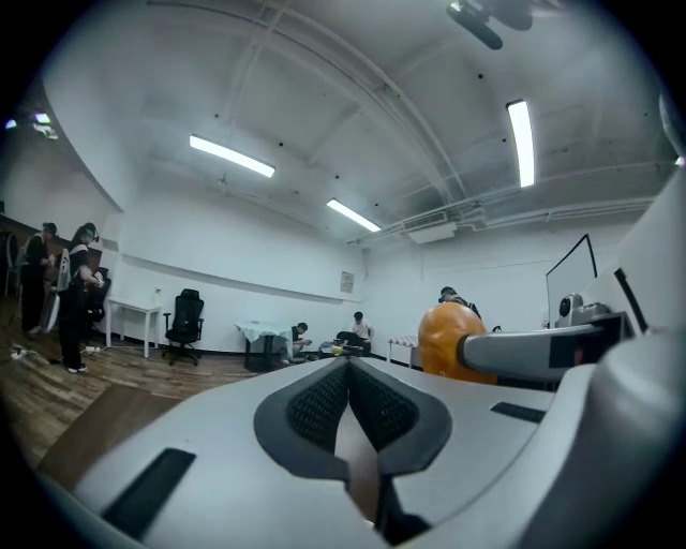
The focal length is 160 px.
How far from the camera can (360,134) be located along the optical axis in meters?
1.970

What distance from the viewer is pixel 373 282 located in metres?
5.023

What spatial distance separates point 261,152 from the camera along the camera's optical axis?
223.2cm

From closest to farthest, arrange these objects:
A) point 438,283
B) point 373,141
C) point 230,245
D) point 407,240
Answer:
point 373,141
point 230,245
point 438,283
point 407,240

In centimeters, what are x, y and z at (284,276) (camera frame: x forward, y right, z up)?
(367.3, -147.0, -0.7)

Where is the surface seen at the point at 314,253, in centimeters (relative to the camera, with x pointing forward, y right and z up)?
(424.3, -86.3, 59.5)

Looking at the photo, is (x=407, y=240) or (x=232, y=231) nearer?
(x=232, y=231)

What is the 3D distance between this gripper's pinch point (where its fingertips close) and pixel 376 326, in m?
4.777

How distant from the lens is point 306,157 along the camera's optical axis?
2.418 metres

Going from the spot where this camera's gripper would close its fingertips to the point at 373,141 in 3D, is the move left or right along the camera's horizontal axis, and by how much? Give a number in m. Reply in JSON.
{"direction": "right", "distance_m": 0.401}

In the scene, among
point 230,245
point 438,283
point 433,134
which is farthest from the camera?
point 438,283

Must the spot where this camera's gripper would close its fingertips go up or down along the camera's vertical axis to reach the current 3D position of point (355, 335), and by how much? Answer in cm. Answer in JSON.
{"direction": "down", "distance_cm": 119.8}

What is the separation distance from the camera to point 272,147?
215.5 centimetres

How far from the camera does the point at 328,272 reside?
4.478 m

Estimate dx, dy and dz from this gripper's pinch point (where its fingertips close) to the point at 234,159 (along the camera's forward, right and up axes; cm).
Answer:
(156.8, -156.3, 166.6)

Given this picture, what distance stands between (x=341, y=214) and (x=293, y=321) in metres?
2.930

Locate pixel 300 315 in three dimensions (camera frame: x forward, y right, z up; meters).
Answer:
(3.875, -1.150, -0.995)

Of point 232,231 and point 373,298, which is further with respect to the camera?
point 373,298

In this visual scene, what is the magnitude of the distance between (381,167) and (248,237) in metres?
3.057

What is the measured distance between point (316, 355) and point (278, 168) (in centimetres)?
413.6

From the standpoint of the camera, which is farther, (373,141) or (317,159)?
(317,159)

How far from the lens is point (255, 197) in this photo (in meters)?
3.078

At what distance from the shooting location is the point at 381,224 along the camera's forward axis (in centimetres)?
414.7

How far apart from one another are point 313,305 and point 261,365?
191.1 centimetres

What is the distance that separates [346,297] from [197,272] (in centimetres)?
377.3

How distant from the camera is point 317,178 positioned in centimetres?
287.7

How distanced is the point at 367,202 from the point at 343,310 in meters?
3.022
